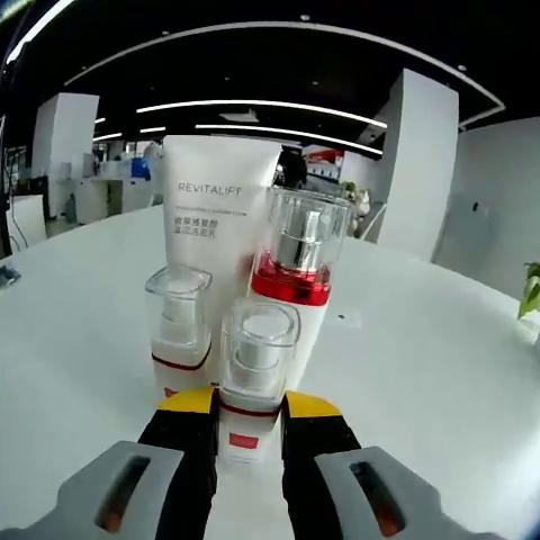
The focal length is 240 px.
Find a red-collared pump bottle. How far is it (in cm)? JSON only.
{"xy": [307, 222], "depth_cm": 10.2}
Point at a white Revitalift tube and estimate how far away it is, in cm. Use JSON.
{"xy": [217, 177], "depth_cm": 10.4}
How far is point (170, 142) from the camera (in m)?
0.10
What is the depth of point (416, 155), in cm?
173.7
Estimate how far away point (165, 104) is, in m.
3.84
